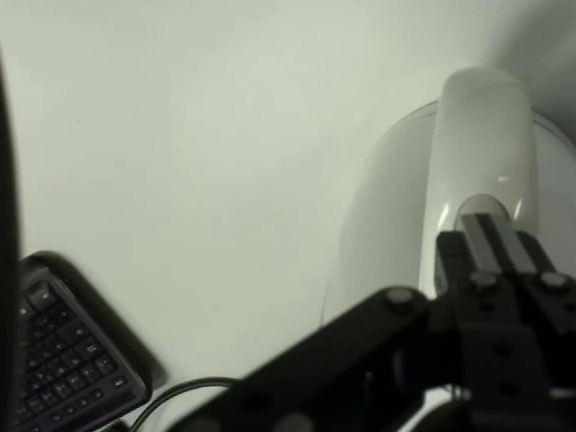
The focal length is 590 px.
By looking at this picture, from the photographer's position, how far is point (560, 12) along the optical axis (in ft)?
1.168

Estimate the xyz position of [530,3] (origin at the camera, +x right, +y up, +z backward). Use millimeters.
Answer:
(157, 139, -360)

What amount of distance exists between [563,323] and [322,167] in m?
0.350

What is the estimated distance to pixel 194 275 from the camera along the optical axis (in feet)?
1.742

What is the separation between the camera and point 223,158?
474mm

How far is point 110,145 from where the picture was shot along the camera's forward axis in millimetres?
500

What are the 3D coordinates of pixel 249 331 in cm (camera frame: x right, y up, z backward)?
(-3.3, -10.3, -54.0)

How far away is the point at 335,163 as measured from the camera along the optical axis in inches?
17.63

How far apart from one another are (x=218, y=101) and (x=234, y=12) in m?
0.068

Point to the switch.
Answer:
(481, 202)

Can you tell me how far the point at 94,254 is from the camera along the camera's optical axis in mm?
553

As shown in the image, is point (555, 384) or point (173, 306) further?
point (173, 306)

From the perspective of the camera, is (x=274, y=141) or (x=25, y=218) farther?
(x=25, y=218)

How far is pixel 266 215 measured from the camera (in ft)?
1.590

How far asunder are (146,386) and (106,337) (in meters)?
0.060

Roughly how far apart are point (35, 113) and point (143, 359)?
241mm

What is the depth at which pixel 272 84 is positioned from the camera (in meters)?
0.437

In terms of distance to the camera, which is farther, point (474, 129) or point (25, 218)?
point (25, 218)
